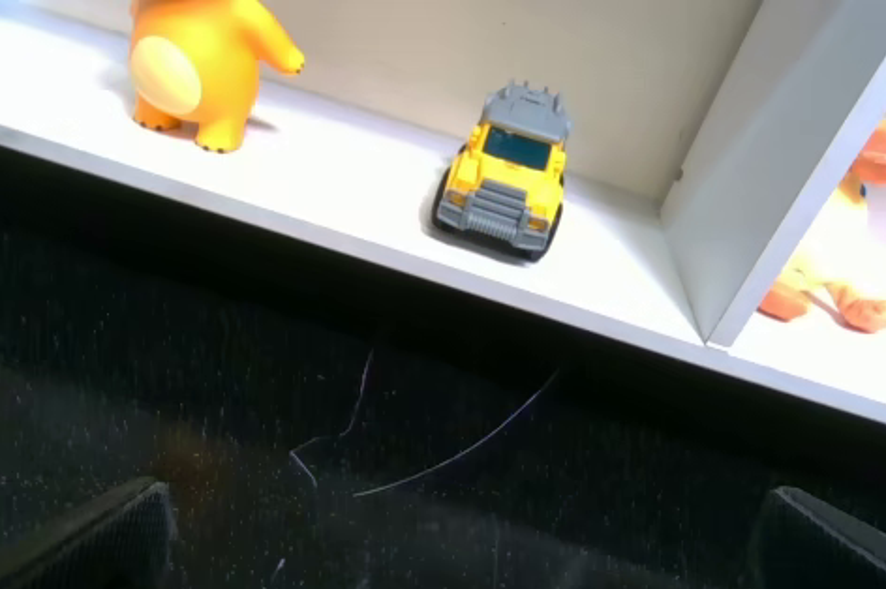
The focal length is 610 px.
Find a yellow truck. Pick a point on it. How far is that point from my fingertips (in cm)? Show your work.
Where the fingertips would meet: at (427, 563), depth ≈ 9.6 cm
Yellow truck: at (500, 197), depth ≈ 29.2 cm
Ahead = object depth − fingertip depth = 29.2 − 9.6 = 19.6 cm
Right of the fingertips ≈ 3.5 cm
Down from the fingertips ≈ -10.3 cm
Straight-line distance = √(ahead² + right² + down²) = √(19.6² + 3.5² + (-10.3)²) = 22.4 cm
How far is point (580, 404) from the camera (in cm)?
38.9
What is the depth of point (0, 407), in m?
0.280
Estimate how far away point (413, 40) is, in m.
0.423
